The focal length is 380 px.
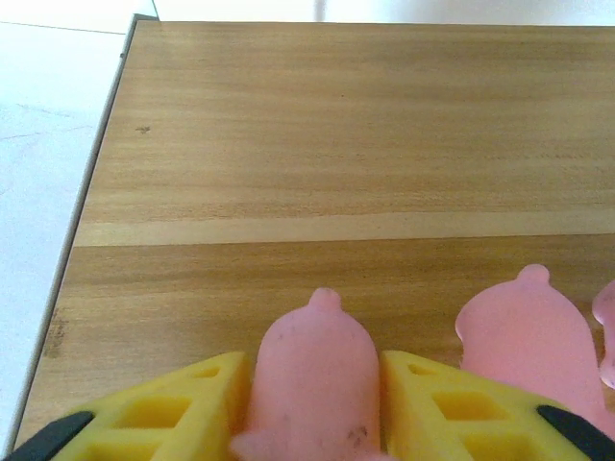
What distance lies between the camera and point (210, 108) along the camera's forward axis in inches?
5.84

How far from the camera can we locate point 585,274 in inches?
4.70

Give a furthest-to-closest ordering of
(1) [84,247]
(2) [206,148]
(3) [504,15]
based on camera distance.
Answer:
(3) [504,15] > (2) [206,148] > (1) [84,247]

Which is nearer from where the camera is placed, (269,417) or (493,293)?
(269,417)

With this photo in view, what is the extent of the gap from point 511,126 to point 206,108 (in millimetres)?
122

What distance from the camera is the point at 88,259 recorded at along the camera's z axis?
114 mm

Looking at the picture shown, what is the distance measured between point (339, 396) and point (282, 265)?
5.1 cm

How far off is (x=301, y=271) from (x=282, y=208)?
0.92 inches

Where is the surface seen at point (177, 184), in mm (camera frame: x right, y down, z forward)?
(-45, -15, 129)

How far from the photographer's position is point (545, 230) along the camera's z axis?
127mm

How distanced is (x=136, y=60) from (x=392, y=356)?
15.7 centimetres

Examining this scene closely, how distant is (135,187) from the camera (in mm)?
128

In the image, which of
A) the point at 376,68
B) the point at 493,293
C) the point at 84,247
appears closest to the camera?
the point at 493,293

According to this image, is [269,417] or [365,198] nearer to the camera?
[269,417]

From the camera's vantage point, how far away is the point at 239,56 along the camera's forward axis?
165 mm

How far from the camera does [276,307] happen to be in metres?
0.110

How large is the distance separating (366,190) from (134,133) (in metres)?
0.089

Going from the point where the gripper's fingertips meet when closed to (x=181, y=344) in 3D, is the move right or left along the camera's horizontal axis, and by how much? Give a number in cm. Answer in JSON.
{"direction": "left", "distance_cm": 3.6}

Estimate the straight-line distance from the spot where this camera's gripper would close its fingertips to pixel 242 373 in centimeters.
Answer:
1.8

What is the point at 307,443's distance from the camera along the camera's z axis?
68 millimetres

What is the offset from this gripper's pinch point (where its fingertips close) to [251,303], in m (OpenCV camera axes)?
(-0.018, -0.013, 0.016)

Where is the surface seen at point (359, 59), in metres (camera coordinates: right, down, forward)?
(0.023, -0.076, 0.167)

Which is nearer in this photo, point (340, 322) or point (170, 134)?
point (340, 322)

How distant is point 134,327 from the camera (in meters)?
0.105

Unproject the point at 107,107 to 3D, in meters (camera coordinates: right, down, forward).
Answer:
(-0.078, -0.048, 0.145)

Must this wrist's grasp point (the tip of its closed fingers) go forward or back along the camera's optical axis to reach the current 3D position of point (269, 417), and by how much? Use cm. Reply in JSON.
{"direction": "back", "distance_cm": 2.2}
